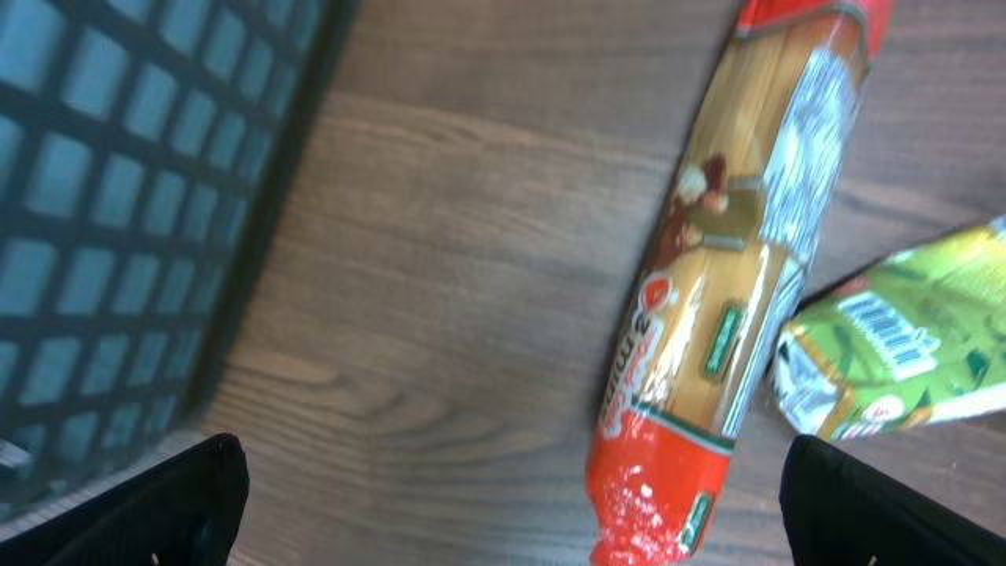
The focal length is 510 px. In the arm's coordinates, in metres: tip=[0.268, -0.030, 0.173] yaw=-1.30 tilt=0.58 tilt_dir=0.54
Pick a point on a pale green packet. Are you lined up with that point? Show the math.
Pale green packet: pixel (888, 363)
Going straight down, the gripper lands at: (561, 383)
Offset right in the image ≈ 0.128 m
Offset up in the image ≈ 0.014 m
Image right, in the arm's axes = (cos(yaw), sin(yaw)) = (cos(-1.30), sin(-1.30)) = (0.267, -0.964)
Image up, in the arm's axes = (-sin(yaw), cos(yaw)) = (0.964, 0.267)
Move = offset right * image right + offset up * image up = 0.128 * (0.267, -0.964) + 0.014 * (0.964, 0.267) = (0.048, -0.120) m
Goal = tip + move = (0.268, -0.030) + (0.048, -0.120) = (0.316, -0.150) m
Length of the move = sqrt(0.048^2 + (-0.120)^2) = 0.129 m
Lined up (within 0.02 m)? 0.129 >= 0.02, so no
